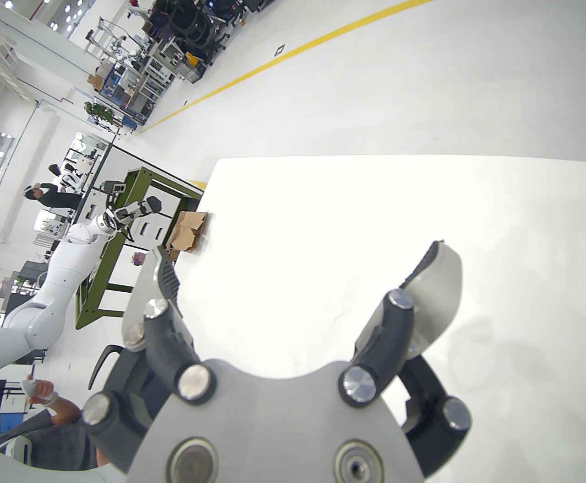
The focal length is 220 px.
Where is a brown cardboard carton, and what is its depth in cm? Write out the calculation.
Position in the image: (186, 233)
Endpoints: (179, 250), (192, 211)
Size in the image = sqrt((192 - 179)**2 + (250 - 211)**2) = 41 px
Actual size ~ 14.4 cm
Depth = focal length * actual size / size in the image = 220 * 14.4 / 41 = 77.3 cm
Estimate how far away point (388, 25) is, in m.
1.365
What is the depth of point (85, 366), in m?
2.244
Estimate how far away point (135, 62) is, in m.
4.058
